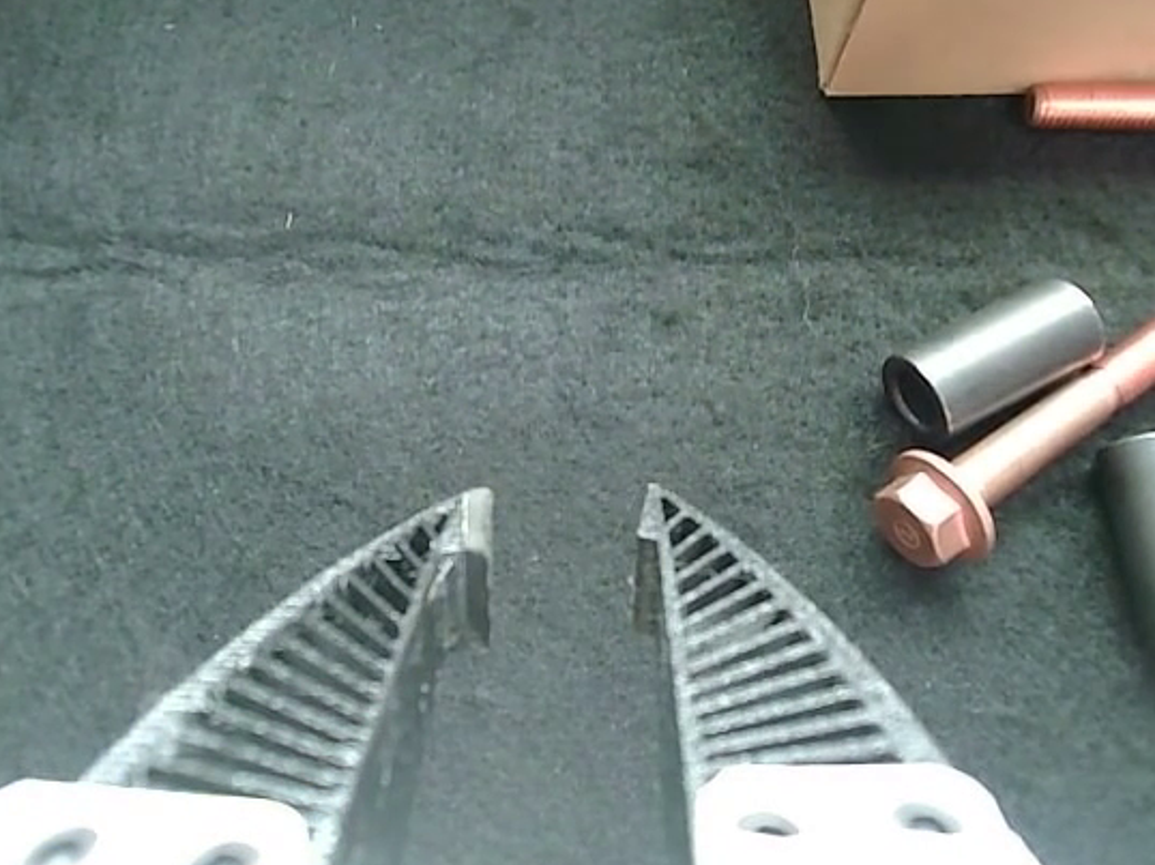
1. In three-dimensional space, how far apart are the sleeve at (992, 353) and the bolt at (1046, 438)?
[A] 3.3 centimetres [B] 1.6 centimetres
[B]
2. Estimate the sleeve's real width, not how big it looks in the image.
1.5 centimetres
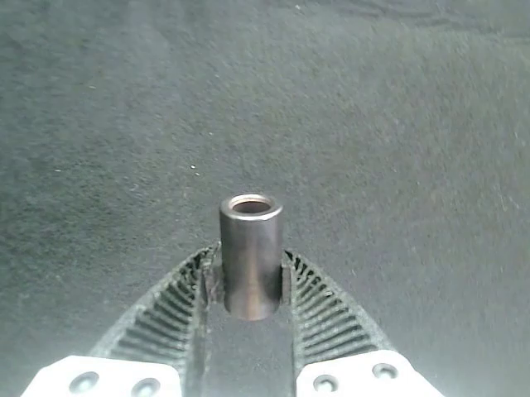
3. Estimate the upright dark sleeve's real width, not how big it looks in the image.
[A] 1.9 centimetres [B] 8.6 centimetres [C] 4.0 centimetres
[A]
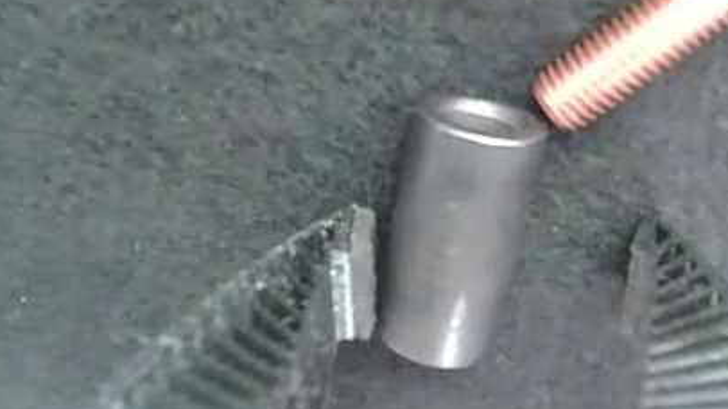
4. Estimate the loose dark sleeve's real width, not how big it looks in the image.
1.9 centimetres
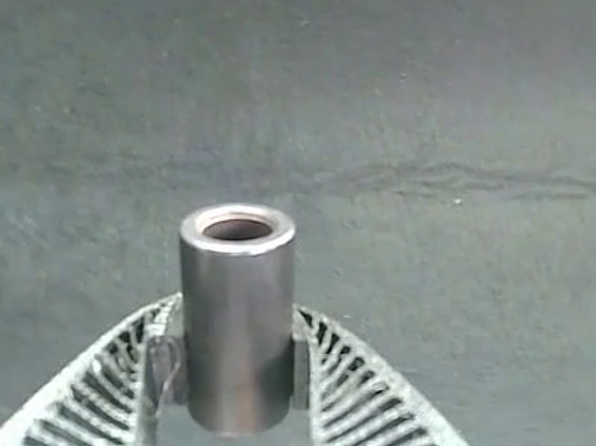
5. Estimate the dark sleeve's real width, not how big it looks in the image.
1.9 centimetres
